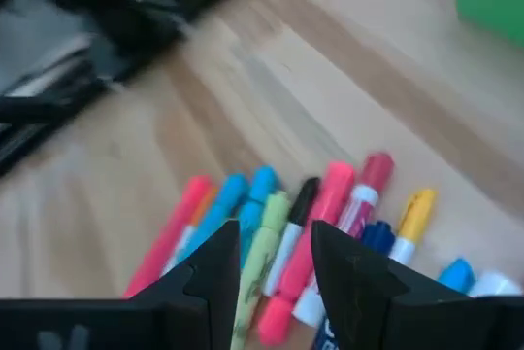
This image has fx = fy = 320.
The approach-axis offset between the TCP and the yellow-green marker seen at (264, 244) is 3.6 inches.
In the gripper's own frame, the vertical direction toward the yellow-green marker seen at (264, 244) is down.
